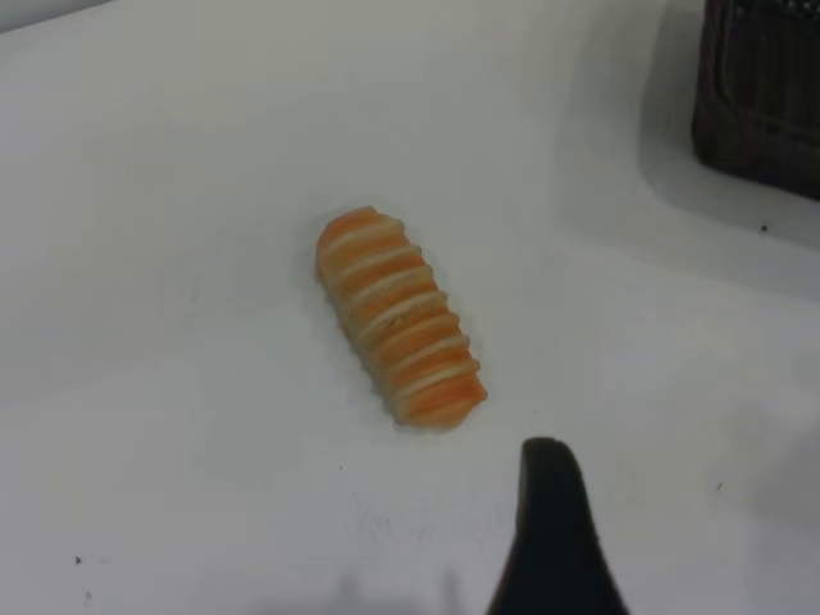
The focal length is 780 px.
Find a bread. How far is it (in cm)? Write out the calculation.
Location: (400, 318)
Endpoints: (341, 215), (455, 426)
Size in the image = √((455 − 341)² + (426 − 215)²) = 240 px
True size ≈ 14.8 cm
Depth = focal length × true size ÷ size in the image = 780 × 14.8 ÷ 240 = 48.1 cm
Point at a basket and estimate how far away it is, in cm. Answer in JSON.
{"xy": [762, 96], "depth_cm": 55.2}
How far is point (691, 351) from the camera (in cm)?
50.7
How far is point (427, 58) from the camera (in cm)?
56.9
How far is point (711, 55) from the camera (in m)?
0.497
